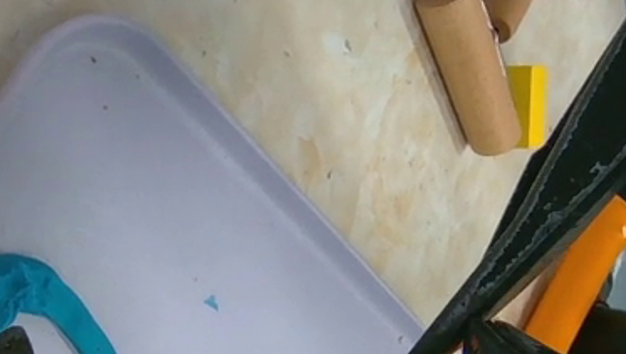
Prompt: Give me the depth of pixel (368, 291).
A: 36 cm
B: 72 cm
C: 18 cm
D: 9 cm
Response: A: 36 cm

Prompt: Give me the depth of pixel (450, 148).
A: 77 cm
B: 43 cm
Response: B: 43 cm

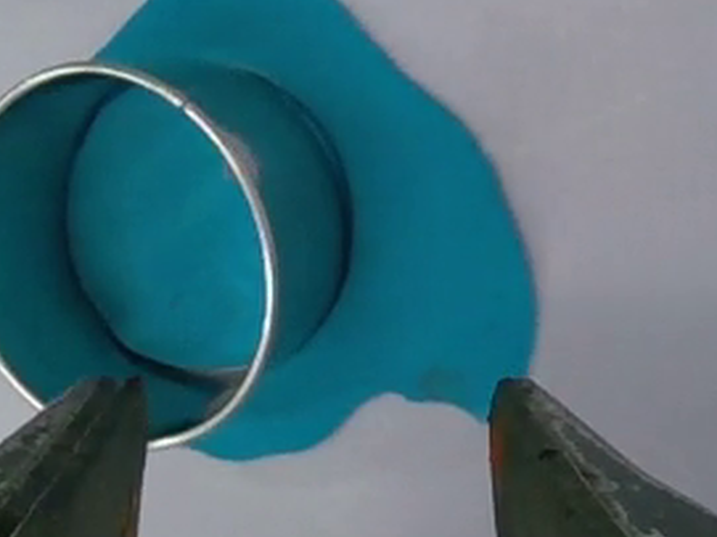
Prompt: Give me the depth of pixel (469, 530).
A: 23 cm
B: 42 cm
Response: A: 23 cm

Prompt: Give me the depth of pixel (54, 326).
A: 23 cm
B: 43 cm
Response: A: 23 cm

